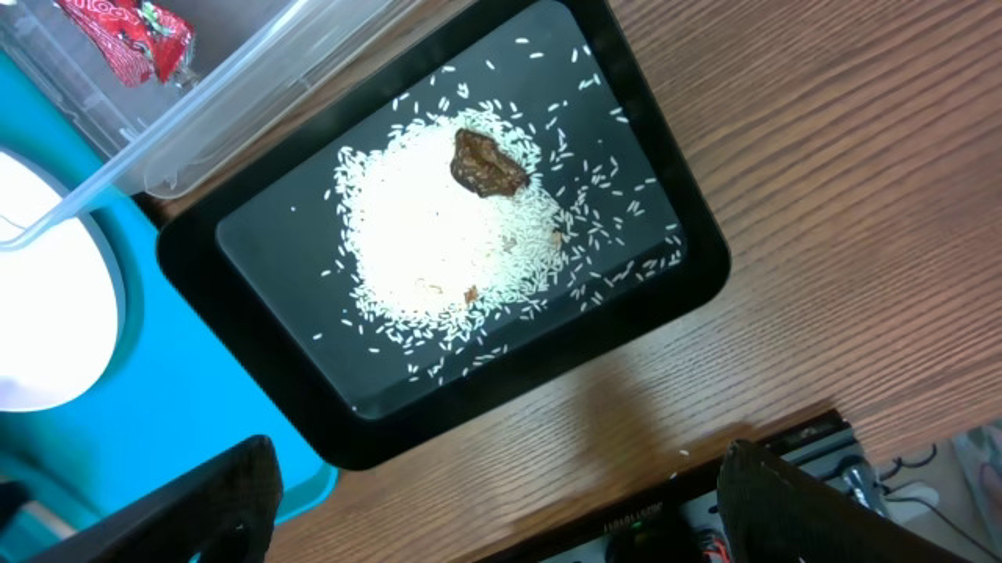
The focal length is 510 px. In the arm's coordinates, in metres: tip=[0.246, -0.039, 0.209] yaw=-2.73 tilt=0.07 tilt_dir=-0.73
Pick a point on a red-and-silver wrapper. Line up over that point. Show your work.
Red-and-silver wrapper: at (141, 36)
Where the gripper would land: (510, 209)
Offset right in the picture: about -0.168 m
Offset up in the picture: about 0.088 m
Picture right, in the arm's axes = (cos(yaw), sin(yaw)) = (cos(-2.73), sin(-2.73)) = (-0.916, -0.400)
Picture up, in the arm's axes = (-sin(yaw), cos(yaw)) = (0.400, -0.916)
Move = offset right * picture right + offset up * picture up = -0.168 * (-0.916, -0.400) + 0.088 * (0.400, -0.916) = (0.189, -0.013) m
New position = tip + move = (0.246, -0.039) + (0.189, -0.013) = (0.435, -0.052) m
Length of the move = sqrt(0.189^2 + (-0.013)^2) = 0.189 m
Already lined up (within 0.02 m)? 0.189 >= 0.02, so no
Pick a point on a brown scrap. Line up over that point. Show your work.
Brown scrap: at (486, 171)
Where the gripper would land: (510, 209)
Offset right in the picture: about -0.014 m
Offset up in the picture: about 0.023 m
Picture right, in the arm's axes = (cos(yaw), sin(yaw)) = (cos(-2.73), sin(-2.73)) = (-0.916, -0.400)
Picture up, in the arm's axes = (-sin(yaw), cos(yaw)) = (0.400, -0.916)
Move = offset right * picture right + offset up * picture up = -0.014 * (-0.916, -0.400) + 0.023 * (0.400, -0.916) = (0.022, -0.015) m
New position = tip + move = (0.246, -0.039) + (0.022, -0.015) = (0.268, -0.054) m
Length of the move = sqrt(0.022^2 + (-0.015)^2) = 0.027 m
Already lined up (within 0.02 m)? 0.027 >= 0.02, so no
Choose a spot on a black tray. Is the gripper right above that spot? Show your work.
Black tray: at (245, 258)
Where the gripper would land: (510, 209)
Offset right in the picture: about -0.167 m
Offset up in the picture: about -0.034 m
Picture right, in the arm's axes = (cos(yaw), sin(yaw)) = (cos(-2.73), sin(-2.73)) = (-0.916, -0.400)
Picture up, in the arm's axes = (-sin(yaw), cos(yaw)) = (0.400, -0.916)
Move = offset right * picture right + offset up * picture up = -0.167 * (-0.916, -0.400) + (-0.034) * (0.400, -0.916) = (0.139, 0.098) m
New position = tip + move = (0.246, -0.039) + (0.139, 0.098) = (0.385, 0.059) m
Length of the move = sqrt(0.139^2 + 0.098^2) = 0.170 m
Lined up (within 0.02 m)? 0.170 >= 0.02, so no
